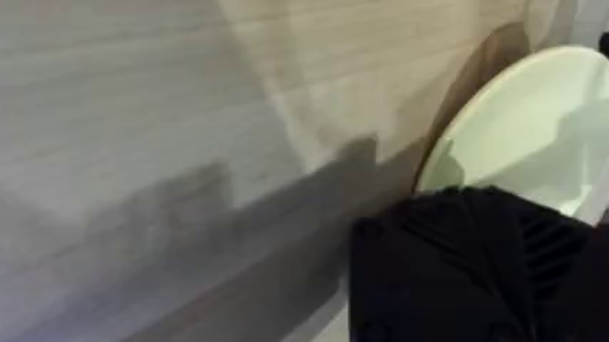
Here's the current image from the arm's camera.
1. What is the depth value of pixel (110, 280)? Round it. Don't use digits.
four inches
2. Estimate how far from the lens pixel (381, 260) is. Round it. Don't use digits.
six inches
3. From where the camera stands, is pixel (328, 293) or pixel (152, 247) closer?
pixel (152, 247)
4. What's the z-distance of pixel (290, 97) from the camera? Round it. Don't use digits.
five inches
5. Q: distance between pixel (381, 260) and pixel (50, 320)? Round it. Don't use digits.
three inches
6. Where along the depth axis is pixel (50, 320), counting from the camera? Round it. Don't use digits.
four inches
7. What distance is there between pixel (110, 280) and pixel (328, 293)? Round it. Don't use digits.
three inches
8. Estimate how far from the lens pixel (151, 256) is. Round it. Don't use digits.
four inches
